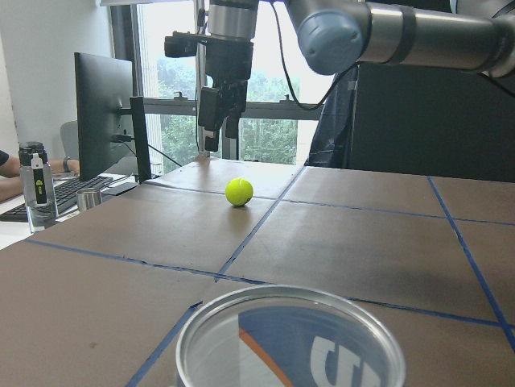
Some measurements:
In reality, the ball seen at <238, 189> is 0.07 m wide.
